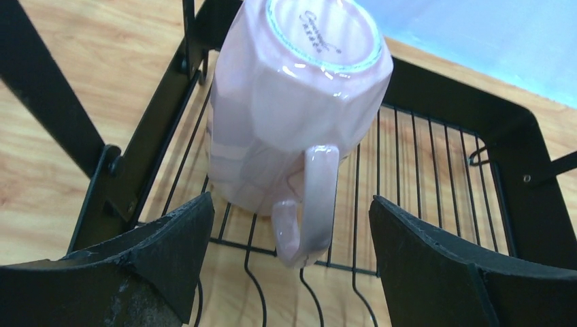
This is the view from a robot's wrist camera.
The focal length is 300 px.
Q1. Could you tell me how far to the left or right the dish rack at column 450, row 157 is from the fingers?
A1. 0.159 m to the right

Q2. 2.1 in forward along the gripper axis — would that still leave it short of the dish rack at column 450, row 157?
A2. Yes

